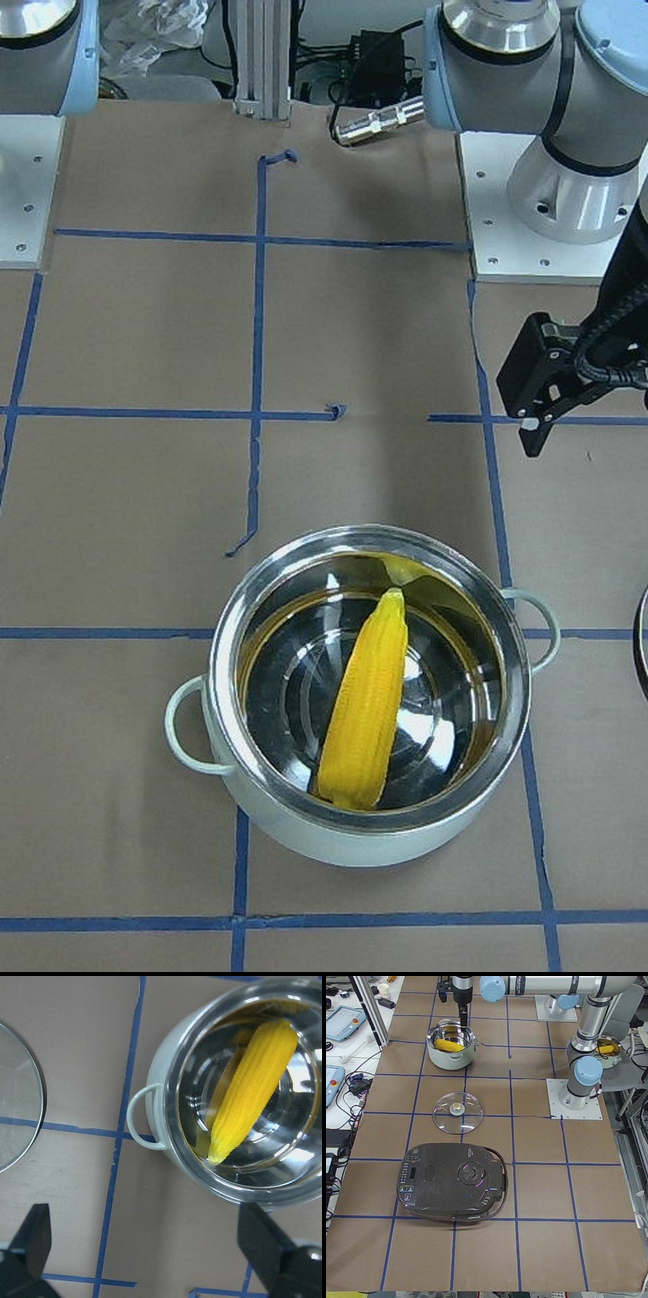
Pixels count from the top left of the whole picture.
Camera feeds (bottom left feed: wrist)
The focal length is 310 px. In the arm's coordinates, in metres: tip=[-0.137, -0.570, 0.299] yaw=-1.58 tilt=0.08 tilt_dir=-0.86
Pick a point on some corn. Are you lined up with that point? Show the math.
Corn: at (249, 1090)
Where the gripper would land: (120, 1131)
Offset right in the picture: about 0.147 m
Offset up in the picture: about 0.057 m
Picture right, in the arm's axes = (cos(yaw), sin(yaw)) = (cos(-1.58), sin(-1.58)) = (-0.009, -1.000)
Picture up, in the arm's axes = (-sin(yaw), cos(yaw)) = (1.000, -0.009)
Move = offset right * picture right + offset up * picture up = 0.147 * (-0.009, -1.000) + 0.057 * (1.000, -0.009) = (0.056, -0.148) m
Goal = tip + move = (-0.137, -0.570) + (0.056, -0.148) = (-0.081, -0.718) m
Length of the move = sqrt(0.056^2 + (-0.148)^2) = 0.158 m
Lined up (within 0.02 m)? 0.158 >= 0.02, so no
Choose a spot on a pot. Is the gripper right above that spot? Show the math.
Pot: at (168, 1077)
Where the gripper would land: (120, 1131)
Offset right in the picture: about 0.043 m
Offset up in the picture: about 0.071 m
Picture right, in the arm's axes = (cos(yaw), sin(yaw)) = (cos(-1.58), sin(-1.58)) = (-0.009, -1.000)
Picture up, in the arm's axes = (-sin(yaw), cos(yaw)) = (1.000, -0.009)
Move = offset right * picture right + offset up * picture up = 0.043 * (-0.009, -1.000) + 0.071 * (1.000, -0.009) = (0.071, -0.044) m
Goal = tip + move = (-0.137, -0.570) + (0.071, -0.044) = (-0.066, -0.614) m
Length of the move = sqrt(0.071^2 + (-0.044)^2) = 0.084 m
Lined up (within 0.02 m)? 0.084 >= 0.02, so no
